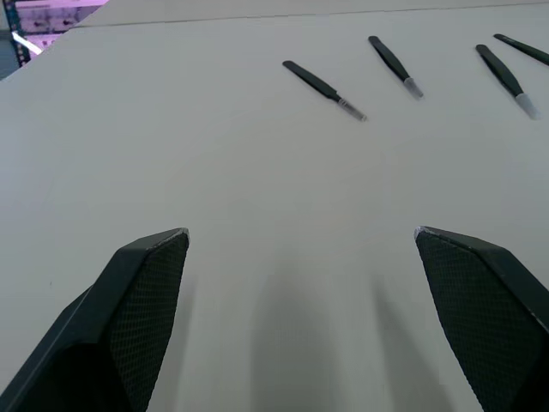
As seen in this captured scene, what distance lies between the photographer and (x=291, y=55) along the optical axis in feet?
0.934

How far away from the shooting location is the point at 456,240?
3.22 inches

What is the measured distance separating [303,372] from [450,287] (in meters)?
0.054

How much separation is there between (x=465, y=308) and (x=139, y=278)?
0.072 metres

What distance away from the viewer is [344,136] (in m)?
0.197

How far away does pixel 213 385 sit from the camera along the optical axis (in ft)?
0.348

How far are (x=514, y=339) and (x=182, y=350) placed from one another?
0.313ft

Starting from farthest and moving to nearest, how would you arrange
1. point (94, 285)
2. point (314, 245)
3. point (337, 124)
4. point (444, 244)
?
point (337, 124)
point (314, 245)
point (444, 244)
point (94, 285)

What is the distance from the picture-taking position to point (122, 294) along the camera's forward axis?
6.2 cm

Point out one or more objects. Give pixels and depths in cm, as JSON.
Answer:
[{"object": "tweezers", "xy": [323, 90], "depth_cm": 23.4}]

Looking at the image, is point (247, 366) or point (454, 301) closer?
point (454, 301)

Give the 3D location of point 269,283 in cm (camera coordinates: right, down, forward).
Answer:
(-0.1, 3.1, 13.2)

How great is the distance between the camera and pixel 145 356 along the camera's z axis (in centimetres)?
7.0

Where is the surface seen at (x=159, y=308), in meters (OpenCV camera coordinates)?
(-0.026, 0.024, 0.078)

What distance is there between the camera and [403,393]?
0.331 ft

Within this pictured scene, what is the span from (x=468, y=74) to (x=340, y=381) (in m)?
0.231

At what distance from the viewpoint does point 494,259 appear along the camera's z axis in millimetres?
70
